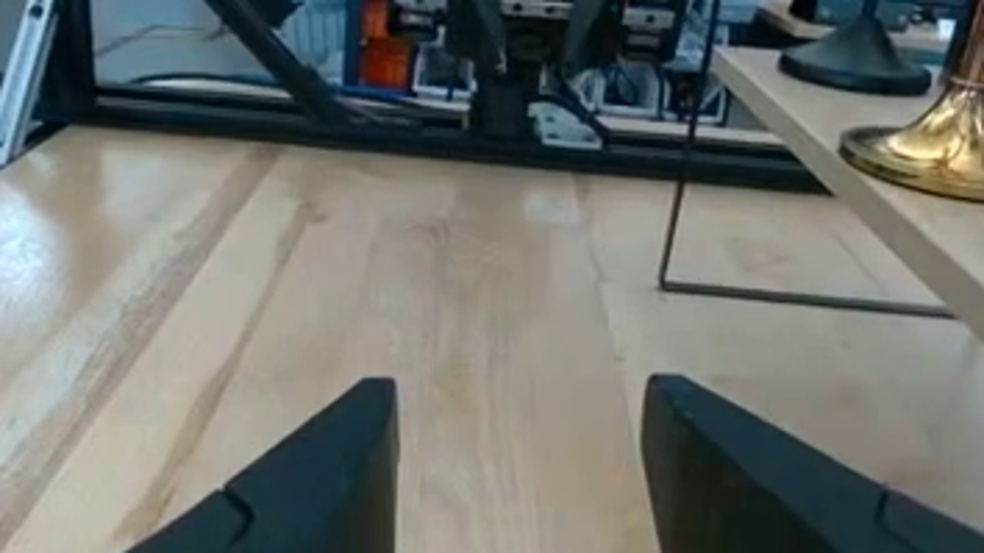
Is the gold candle stick holder near x=943, y=157 to your left, gripper-wise? No
At what distance from the camera does the gold candle stick holder near x=943, y=157 appear? Report lengths in centimetres. A rough figure will do. Use a full sentence. From the viewpoint of this photo, the gold candle stick holder near x=943, y=157 is 28 cm away.
